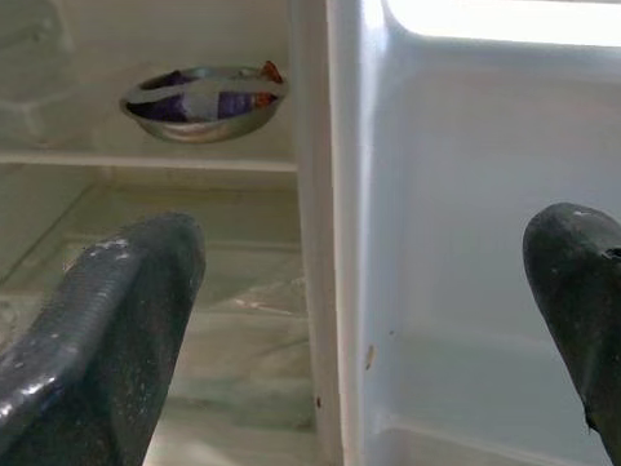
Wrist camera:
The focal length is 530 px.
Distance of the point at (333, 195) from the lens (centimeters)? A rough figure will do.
Approximately 19 cm.
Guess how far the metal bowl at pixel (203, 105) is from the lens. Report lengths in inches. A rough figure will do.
19 in from the camera.
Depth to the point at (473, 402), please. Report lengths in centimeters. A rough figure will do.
About 29 cm from the camera.
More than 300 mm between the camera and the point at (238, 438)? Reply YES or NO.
YES
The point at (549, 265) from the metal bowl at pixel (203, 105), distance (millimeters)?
approx 428 mm
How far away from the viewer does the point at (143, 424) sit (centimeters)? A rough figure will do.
8 cm or so.
